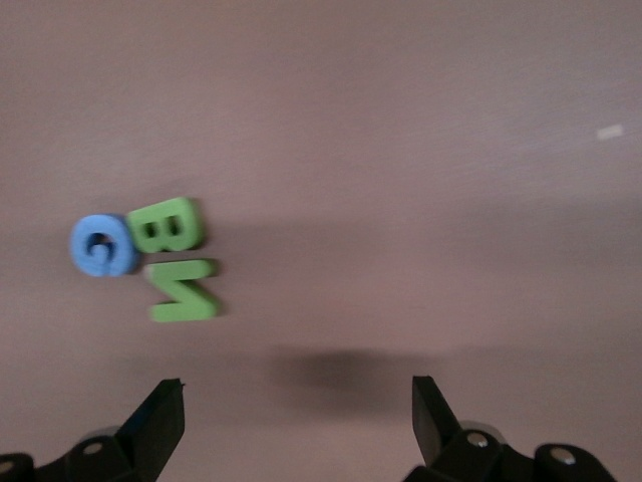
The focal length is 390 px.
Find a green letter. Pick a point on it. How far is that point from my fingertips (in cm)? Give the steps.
Where the fingertips would meet: at (297, 384), depth ~ 16.4 cm
Green letter: at (175, 276), depth ~ 18.4 cm
Ahead = object depth - fingertip depth = 18.4 - 16.4 = 2.0 cm
Right of the fingertips ~ -6.0 cm
Down from the fingertips ~ -4.4 cm
Straight-line distance = sqrt(ahead**2 + right**2 + down**2) = sqrt(2.0**2 + (-6.0)**2 + (-4.4)**2) = 7.7 cm
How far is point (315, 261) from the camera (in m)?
0.185
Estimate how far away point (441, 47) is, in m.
0.170
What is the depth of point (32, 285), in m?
0.202
